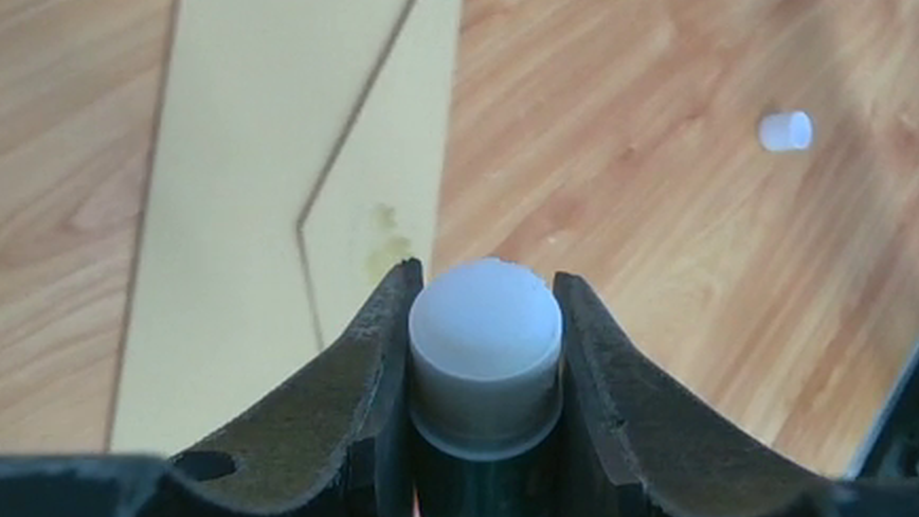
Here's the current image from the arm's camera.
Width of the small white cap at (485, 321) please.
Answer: 17mm
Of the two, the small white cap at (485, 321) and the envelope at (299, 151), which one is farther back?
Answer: The envelope
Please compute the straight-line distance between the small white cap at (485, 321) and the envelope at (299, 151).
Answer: 220mm
